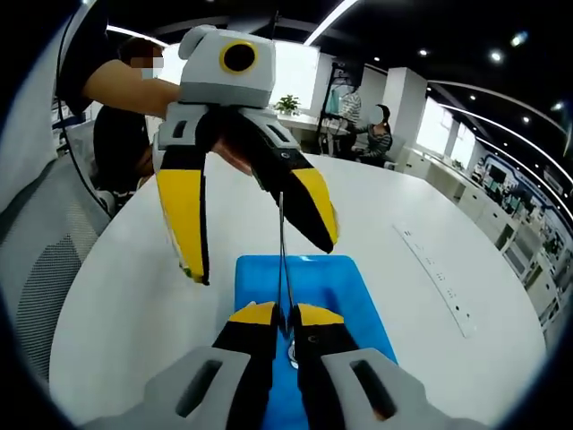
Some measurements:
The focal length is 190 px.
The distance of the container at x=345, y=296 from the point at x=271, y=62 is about 23.3 cm.
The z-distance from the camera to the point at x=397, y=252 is 29.8 cm.
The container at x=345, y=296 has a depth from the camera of 18.7 cm.
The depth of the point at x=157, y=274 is 18.5 cm.
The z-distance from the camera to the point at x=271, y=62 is 11.0 cm.
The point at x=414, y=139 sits 333.0 cm from the camera.
